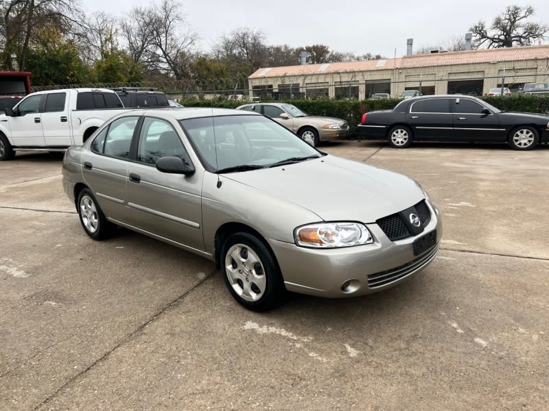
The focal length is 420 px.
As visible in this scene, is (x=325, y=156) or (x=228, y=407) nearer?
(x=228, y=407)

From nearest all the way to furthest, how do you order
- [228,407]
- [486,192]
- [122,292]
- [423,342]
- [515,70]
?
1. [228,407]
2. [423,342]
3. [122,292]
4. [486,192]
5. [515,70]

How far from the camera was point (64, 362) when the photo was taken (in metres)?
2.73

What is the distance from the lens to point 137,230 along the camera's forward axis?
4344 mm

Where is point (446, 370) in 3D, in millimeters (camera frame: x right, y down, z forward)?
(1039, 997, 2539)

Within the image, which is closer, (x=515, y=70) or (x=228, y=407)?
(x=228, y=407)

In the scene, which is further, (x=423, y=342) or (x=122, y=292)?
(x=122, y=292)

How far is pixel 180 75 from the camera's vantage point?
5212 cm

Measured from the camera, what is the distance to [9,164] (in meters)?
11.5

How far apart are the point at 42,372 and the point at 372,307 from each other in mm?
2342

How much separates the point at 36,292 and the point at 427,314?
332cm

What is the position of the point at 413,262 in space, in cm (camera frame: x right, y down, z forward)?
(102, 42, 309)

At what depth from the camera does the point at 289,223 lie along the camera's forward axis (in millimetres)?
2871

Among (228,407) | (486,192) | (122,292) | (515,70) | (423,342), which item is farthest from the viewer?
(515,70)

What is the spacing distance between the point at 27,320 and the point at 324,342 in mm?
2301

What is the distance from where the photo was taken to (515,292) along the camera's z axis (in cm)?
346

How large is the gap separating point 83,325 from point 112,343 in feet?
1.33

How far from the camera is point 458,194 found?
22.0 feet

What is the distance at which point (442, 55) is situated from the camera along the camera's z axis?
4059 cm

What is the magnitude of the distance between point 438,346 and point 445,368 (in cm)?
23

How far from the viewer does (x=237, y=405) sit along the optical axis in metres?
2.31

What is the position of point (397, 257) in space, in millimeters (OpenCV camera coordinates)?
(856, 365, 2920)

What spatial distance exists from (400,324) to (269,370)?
1.07 m
